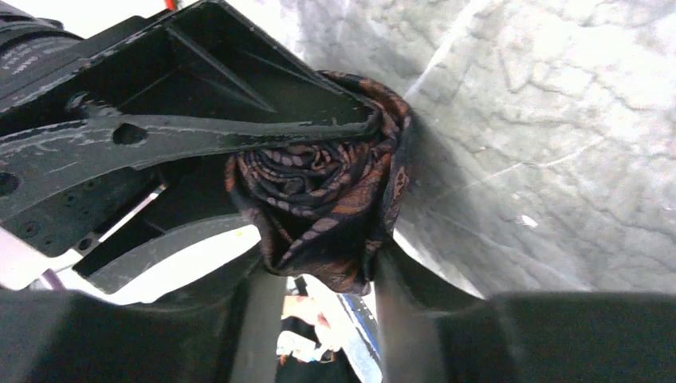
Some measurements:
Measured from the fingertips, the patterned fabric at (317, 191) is 4.5 cm away.
